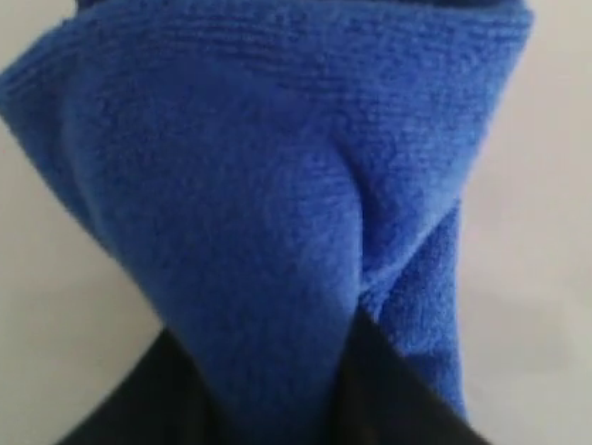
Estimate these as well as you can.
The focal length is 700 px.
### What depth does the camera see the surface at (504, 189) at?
About 14.0cm

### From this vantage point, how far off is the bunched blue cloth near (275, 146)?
About 8.8cm

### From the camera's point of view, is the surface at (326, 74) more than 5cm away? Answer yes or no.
Yes

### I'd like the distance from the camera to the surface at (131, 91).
About 8.7cm

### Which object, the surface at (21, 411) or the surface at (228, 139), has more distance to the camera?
The surface at (21, 411)

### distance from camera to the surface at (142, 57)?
About 8.7cm

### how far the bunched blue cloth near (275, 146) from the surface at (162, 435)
About 3.6cm

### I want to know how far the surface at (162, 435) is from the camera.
About 7.5cm

